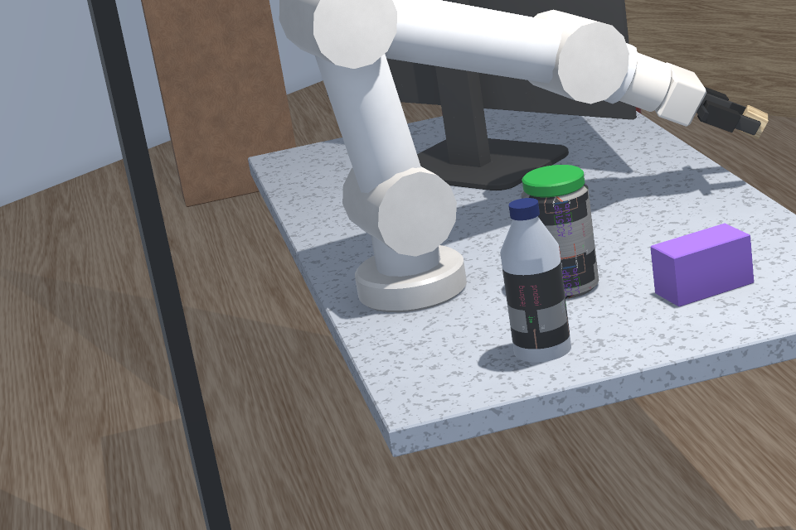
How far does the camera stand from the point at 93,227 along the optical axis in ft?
15.76

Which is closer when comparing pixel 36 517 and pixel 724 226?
pixel 724 226

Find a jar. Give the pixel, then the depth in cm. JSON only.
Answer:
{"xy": [566, 222], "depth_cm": 174.9}

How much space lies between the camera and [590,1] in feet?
6.72

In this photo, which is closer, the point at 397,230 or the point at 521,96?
the point at 397,230

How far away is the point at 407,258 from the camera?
1.82 meters

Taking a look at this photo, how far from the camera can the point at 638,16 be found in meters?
5.03

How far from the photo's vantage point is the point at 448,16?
1.79 meters

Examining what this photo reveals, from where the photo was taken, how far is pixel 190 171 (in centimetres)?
480.7

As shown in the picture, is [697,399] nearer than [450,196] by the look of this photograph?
No

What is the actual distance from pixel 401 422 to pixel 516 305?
0.577ft

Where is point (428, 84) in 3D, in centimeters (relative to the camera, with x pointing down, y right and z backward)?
(-25.7, 4.3, -228.1)

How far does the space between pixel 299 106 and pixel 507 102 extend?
11.785 feet

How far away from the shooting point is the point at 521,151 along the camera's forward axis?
228.0cm

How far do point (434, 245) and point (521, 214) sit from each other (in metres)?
0.23

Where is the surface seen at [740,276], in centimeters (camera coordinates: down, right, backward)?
(1.2, 37.3, -173.8)

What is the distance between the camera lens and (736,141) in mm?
4633

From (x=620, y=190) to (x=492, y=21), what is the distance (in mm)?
367
